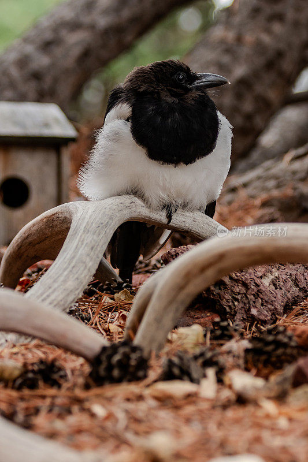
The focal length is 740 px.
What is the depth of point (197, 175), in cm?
71.6
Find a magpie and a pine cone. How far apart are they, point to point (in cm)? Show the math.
Magpie: at (159, 151), depth ≈ 68.3 cm
Pine cone: at (119, 364), depth ≈ 49.2 cm
Offset in the image plane ≈ 16.4 cm
Depth offset = 68.3 - 49.2 = 19.1 cm
Distance = √(offset in the image plane² + depth offset²) = √(16.4² + 19.1²) = 25.2 cm
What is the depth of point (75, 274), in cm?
57.2
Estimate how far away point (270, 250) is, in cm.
51.4
